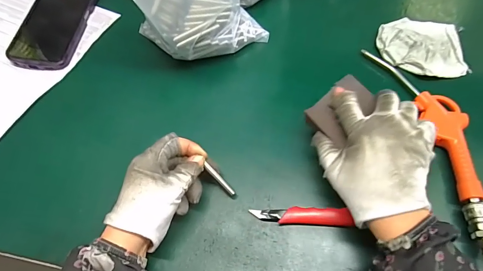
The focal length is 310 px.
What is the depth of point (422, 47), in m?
0.411
